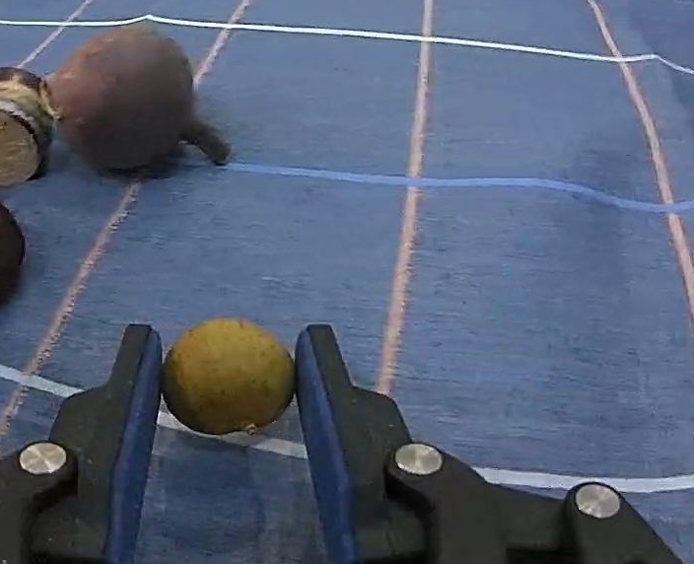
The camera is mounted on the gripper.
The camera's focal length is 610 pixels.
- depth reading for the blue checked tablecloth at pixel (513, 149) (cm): 19.9
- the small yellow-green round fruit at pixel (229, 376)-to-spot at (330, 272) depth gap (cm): 5.5
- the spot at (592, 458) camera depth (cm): 13.3
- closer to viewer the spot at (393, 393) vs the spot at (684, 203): spot at (393, 393)
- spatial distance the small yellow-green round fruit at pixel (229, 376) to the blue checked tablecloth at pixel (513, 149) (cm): 13.3
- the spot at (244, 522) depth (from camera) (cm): 12.4
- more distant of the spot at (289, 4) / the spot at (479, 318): spot at (289, 4)
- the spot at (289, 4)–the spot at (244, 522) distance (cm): 23.4
